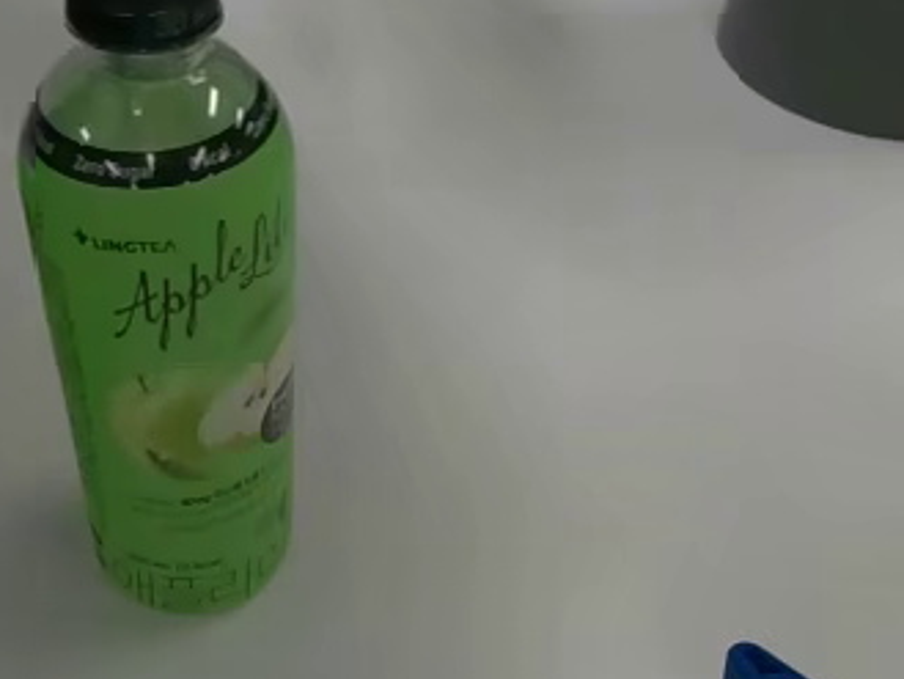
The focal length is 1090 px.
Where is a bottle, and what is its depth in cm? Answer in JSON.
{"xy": [157, 196], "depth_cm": 22.3}
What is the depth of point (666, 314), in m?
0.444
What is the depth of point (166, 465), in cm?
28.0
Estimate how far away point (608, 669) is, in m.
0.327
